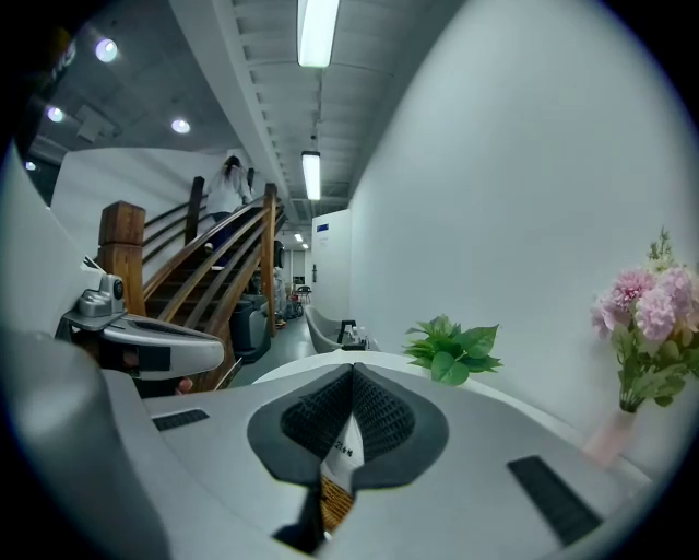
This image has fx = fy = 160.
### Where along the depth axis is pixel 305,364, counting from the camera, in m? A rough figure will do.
0.5 m

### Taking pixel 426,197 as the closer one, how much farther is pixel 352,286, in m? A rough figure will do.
1.7 m

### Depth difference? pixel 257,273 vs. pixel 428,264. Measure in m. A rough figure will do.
1.6 m

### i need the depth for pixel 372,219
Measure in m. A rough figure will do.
1.5 m

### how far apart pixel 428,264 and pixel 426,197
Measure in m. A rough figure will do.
0.3 m

